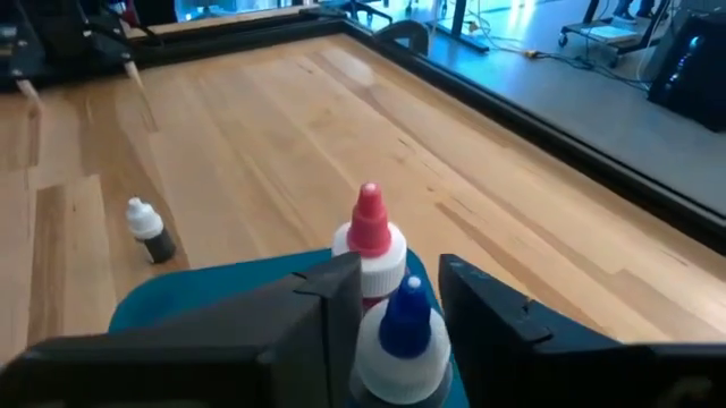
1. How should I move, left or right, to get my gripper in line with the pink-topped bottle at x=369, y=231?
left
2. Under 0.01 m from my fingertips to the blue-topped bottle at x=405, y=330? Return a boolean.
false
